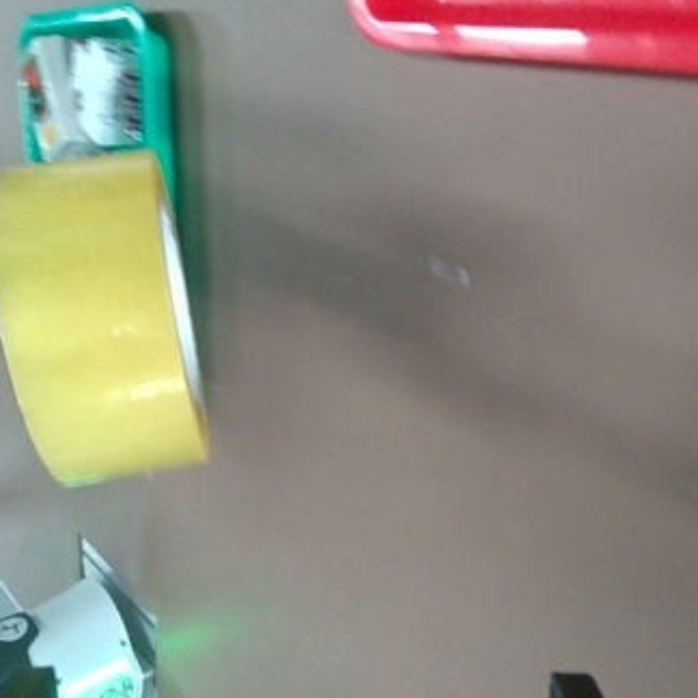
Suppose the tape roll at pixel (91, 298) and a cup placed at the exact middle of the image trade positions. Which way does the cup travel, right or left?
left
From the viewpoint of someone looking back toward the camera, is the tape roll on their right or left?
right
